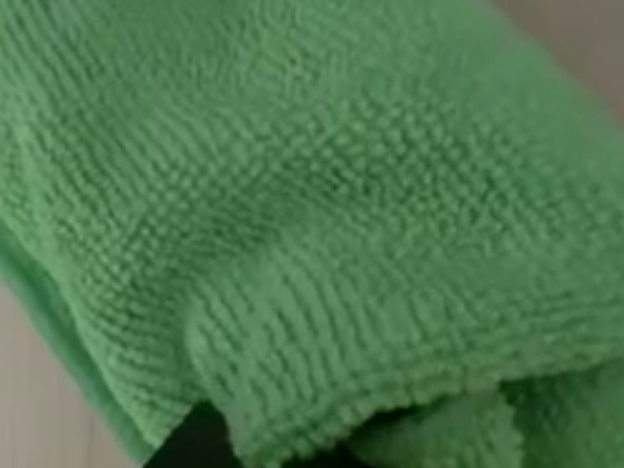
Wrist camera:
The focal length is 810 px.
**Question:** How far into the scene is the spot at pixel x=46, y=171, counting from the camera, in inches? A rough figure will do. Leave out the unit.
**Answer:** 5

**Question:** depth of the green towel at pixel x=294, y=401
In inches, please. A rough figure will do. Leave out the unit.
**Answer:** 4

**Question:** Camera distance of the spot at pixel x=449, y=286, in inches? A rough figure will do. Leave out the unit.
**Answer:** 4

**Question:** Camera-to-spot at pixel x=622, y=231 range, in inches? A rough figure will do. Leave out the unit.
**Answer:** 4

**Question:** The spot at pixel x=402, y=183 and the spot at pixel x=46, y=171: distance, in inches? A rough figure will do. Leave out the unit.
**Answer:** 2

